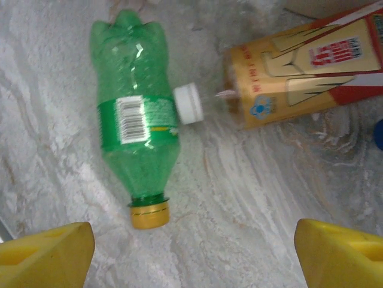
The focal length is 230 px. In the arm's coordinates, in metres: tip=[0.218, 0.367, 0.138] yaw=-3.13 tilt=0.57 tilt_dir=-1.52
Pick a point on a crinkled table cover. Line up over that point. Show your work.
Crinkled table cover: pixel (257, 192)
Spot straight below the gripper: (197, 200)
Error right in the picture ≈ 0.054 m
Error up in the picture ≈ 0.006 m
Picture right, in the arm's axes = (cos(yaw), sin(yaw)) = (cos(-3.13), sin(-3.13)) = (-1.000, -0.012)
Picture up, in the arm's axes = (-sin(yaw), cos(yaw)) = (0.012, -1.000)
Move = error right · picture right + error up · picture up = 0.054 · (-1.000, -0.012) + 0.006 · (0.012, -1.000) = (-0.054, -0.007) m
Goal = tip + move = (0.218, 0.367) + (-0.054, -0.007) = (0.164, 0.360) m
Length of the move = √((-0.054)² + (-0.007)²) = 0.054 m
Already lined up (within 0.02 m)? 0.054 ≥ 0.02, so no
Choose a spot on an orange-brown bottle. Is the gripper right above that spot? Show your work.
Orange-brown bottle: pixel (305, 65)
Spot straight below the gripper: (197, 200)
Error right in the picture ≈ 0.074 m
Error up in the picture ≈ 0.092 m
Picture right, in the arm's axes = (cos(yaw), sin(yaw)) = (cos(-3.13), sin(-3.13)) = (-1.000, -0.012)
Picture up, in the arm's axes = (-sin(yaw), cos(yaw)) = (0.012, -1.000)
Move = error right · picture right + error up · picture up = 0.074 · (-1.000, -0.012) + 0.092 · (0.012, -1.000) = (-0.073, -0.093) m
Goal = tip + move = (0.218, 0.367) + (-0.073, -0.093) = (0.145, 0.274) m
Length of the move = √((-0.073)² + (-0.093)²) = 0.118 m
Lined up (within 0.02 m)? 0.118 ≥ 0.02, so no
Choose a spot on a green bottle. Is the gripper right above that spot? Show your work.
Green bottle: pixel (134, 128)
Spot straight below the gripper: (197, 200)
Error right in the picture ≈ -0.040 m
Error up in the picture ≈ 0.054 m
Picture right, in the arm's axes = (cos(yaw), sin(yaw)) = (cos(-3.13), sin(-3.13)) = (-1.000, -0.012)
Picture up, in the arm's axes = (-sin(yaw), cos(yaw)) = (0.012, -1.000)
Move = error right · picture right + error up · picture up = -0.040 · (-1.000, -0.012) + 0.054 · (0.012, -1.000) = (0.041, -0.054) m
Goal = tip + move = (0.218, 0.367) + (0.041, -0.054) = (0.259, 0.313) m
Length of the move = √(0.041² + (-0.054)²) = 0.068 m
Lined up (within 0.02 m)? 0.068 ≥ 0.02, so no
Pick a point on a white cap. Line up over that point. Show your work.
White cap: pixel (188, 103)
Spot straight below the gripper: (197, 200)
Error right in the picture ≈ -0.004 m
Error up in the picture ≈ 0.075 m
Picture right, in the arm's axes = (cos(yaw), sin(yaw)) = (cos(-3.13), sin(-3.13)) = (-1.000, -0.012)
Picture up, in the arm's axes = (-sin(yaw), cos(yaw)) = (0.012, -1.000)
Move = error right · picture right + error up · picture up = -0.004 · (-1.000, -0.012) + 0.075 · (0.012, -1.000) = (0.005, -0.075) m
Goal = tip + move = (0.218, 0.367) + (0.005, -0.075) = (0.223, 0.292) m
Length of the move = √(0.005² + (-0.075)²) = 0.075 m
Already lined up (within 0.02 m)? 0.075 ≥ 0.02, so no
